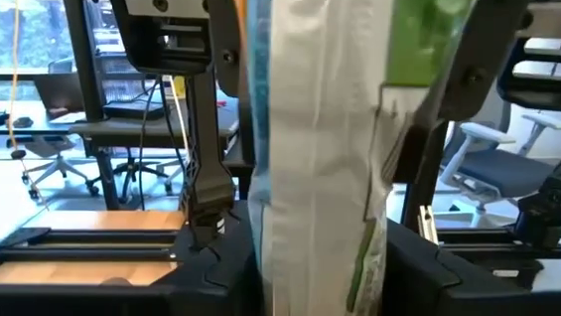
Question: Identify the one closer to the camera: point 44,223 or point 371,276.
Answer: Point 371,276 is nearer.

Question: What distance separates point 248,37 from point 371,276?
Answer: Approximately 5.5 centimetres.

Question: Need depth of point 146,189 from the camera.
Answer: The depth is 282.6 centimetres.

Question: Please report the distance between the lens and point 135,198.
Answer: Roughly 260.6 centimetres.

